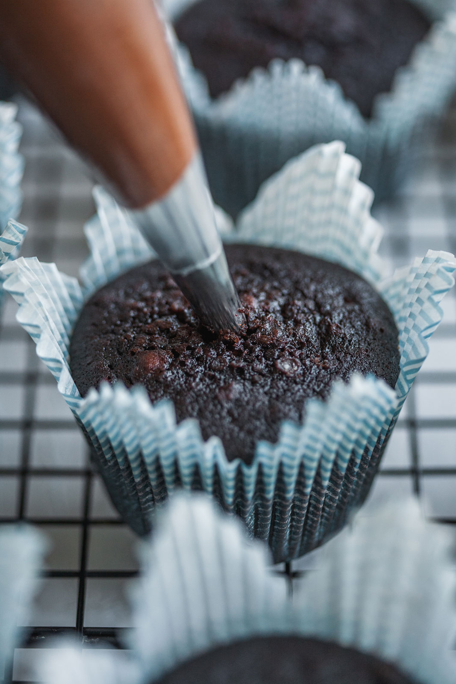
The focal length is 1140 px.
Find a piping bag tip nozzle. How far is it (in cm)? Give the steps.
Position in the image: (213, 295)
Opposite edges: (197, 269), (235, 331)
Apparent size = sqrt((235 - 197)^2 + (331 - 269)^2) = 73 px
Real size ≈ 1.4 cm
Distance = focal length * real size / apparent size = 1140 * 1.4 / 73 = 21.9 cm
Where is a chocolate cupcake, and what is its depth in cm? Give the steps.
Position in the image: (250, 362)
Opposite edges: (69, 351), (398, 334)
Apparent size = sqrt((398 - 69)^2 + (351 - 334)^2) = 329 px
Real size ≈ 6.9 cm
Distance = focal length * real size / apparent size = 1140 * 6.9 / 329 = 23.9 cm
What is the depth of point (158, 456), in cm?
22.7
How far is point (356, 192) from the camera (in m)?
0.26
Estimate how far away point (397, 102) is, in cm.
31.4
